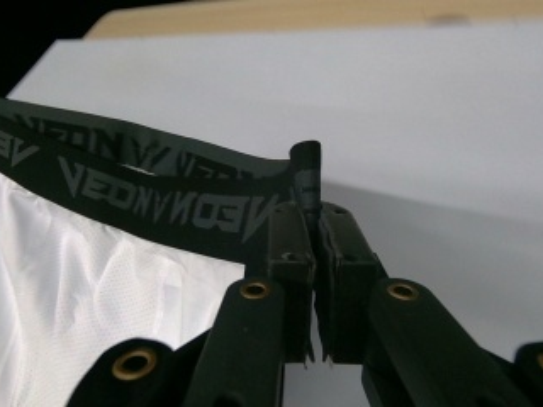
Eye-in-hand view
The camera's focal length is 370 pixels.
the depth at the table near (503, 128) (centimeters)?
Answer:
About 21 cm from the camera.
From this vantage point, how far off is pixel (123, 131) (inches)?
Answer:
I'd say 9 in.
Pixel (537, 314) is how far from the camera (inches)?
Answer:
Looks like 6 in.
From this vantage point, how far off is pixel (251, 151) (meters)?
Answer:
0.28 m from the camera.
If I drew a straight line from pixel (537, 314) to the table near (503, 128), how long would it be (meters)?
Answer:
Roughly 0.11 m.
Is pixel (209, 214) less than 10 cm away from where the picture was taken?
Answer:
No
